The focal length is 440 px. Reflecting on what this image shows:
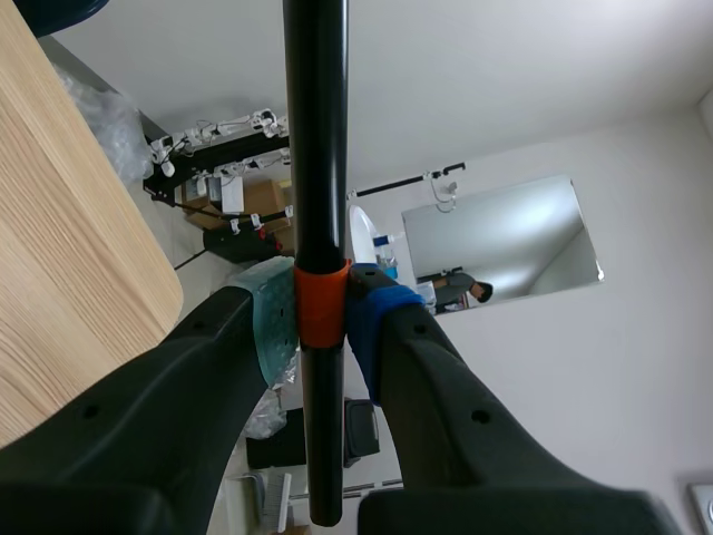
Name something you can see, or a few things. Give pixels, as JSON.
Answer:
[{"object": "rod", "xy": [314, 134]}]

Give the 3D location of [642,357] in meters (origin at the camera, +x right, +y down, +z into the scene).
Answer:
(1.300, 0.430, 2.010)

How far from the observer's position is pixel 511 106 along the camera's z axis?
76.45 inches

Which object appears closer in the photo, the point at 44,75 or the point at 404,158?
the point at 44,75

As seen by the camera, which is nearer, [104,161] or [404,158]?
[104,161]

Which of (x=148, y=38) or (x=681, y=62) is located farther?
(x=681, y=62)

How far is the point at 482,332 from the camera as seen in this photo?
222.9 centimetres

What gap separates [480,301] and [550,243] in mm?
465

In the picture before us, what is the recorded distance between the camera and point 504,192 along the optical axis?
2330mm

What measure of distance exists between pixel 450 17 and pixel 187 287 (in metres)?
1.47

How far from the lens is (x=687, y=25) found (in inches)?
62.80

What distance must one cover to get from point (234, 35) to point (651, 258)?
2.04 meters

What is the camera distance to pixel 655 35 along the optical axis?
1620 mm

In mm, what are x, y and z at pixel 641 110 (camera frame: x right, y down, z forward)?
(1356, -754, 2102)

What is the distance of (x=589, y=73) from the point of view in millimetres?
1786

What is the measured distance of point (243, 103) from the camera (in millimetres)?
1705

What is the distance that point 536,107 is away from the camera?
6.476 ft

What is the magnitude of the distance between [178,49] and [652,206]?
217.0 centimetres
